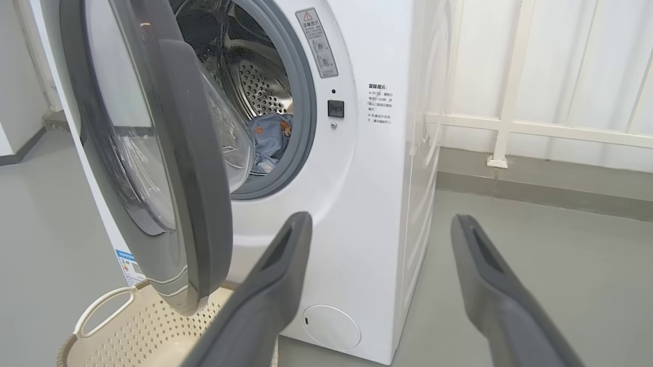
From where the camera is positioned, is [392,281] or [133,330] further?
[133,330]

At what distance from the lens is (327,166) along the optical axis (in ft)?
1.59

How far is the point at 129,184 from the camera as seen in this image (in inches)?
22.04

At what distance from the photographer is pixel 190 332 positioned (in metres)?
0.68

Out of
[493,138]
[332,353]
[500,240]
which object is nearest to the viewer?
[332,353]

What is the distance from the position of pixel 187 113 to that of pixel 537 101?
42.75 inches

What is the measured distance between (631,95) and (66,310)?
1.50 meters

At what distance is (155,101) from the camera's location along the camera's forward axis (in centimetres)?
24.3

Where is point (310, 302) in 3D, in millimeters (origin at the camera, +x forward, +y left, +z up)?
(577, 24, -188)

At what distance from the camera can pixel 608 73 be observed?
895 mm

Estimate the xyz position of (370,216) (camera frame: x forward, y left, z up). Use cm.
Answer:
(46.4, -5.8, -4.4)

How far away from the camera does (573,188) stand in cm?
94.8

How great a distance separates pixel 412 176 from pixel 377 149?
8.2 cm

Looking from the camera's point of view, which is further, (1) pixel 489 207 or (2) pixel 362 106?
(1) pixel 489 207

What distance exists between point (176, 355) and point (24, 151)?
121.4 cm

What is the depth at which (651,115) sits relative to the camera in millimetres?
887

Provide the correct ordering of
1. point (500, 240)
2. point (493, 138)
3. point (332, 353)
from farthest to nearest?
point (493, 138)
point (500, 240)
point (332, 353)

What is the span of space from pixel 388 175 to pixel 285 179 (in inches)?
6.56

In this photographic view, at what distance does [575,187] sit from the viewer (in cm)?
95.2

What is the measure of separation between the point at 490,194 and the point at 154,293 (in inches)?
36.08

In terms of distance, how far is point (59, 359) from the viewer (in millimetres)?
524

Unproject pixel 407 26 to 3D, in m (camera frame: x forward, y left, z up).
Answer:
(0.350, -0.083, 0.163)

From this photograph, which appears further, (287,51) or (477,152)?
(477,152)
